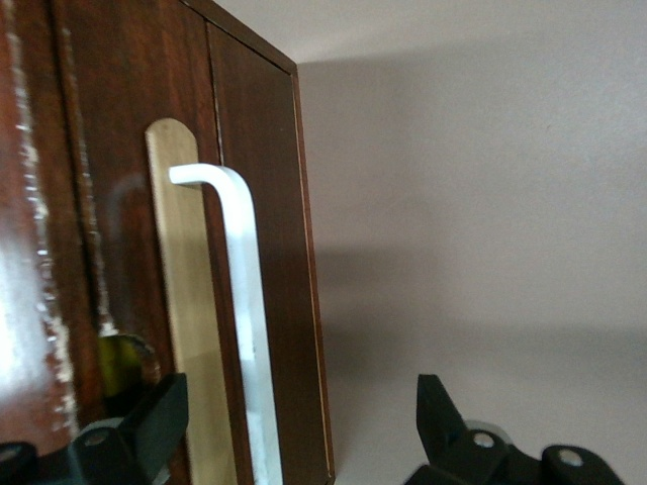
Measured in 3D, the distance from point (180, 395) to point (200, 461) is 4.4 centimetres.
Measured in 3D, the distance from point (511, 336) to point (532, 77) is 17.4 centimetres.
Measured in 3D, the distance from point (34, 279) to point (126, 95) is 7.5 centimetres.
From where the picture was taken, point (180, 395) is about 14.4 centimetres away.
